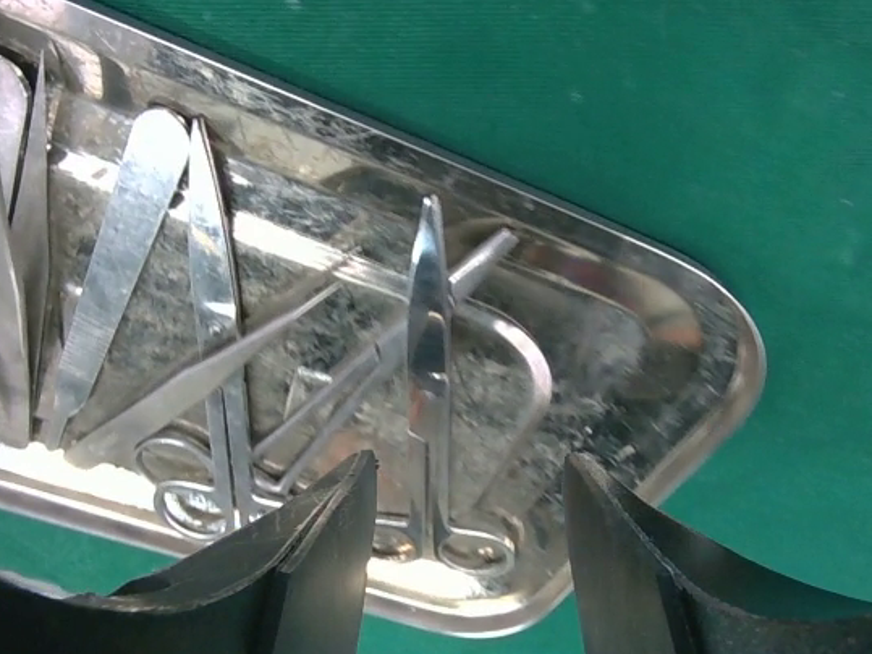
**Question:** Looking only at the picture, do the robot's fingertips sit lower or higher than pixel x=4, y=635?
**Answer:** Higher

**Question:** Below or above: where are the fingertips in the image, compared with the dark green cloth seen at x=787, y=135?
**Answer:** Below

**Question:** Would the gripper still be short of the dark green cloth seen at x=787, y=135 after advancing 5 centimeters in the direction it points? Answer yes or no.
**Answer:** No

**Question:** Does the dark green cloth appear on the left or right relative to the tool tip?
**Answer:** right

